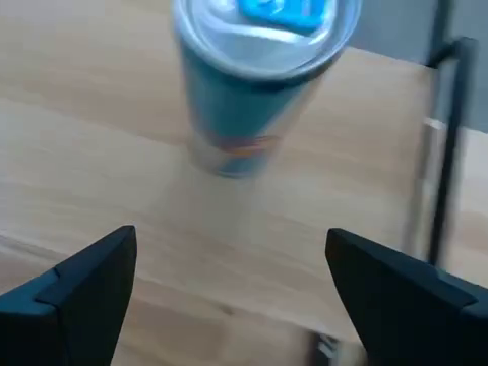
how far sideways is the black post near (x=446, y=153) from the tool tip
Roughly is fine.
Right by 13 centimeters

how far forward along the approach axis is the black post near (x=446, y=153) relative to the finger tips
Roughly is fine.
9 centimeters

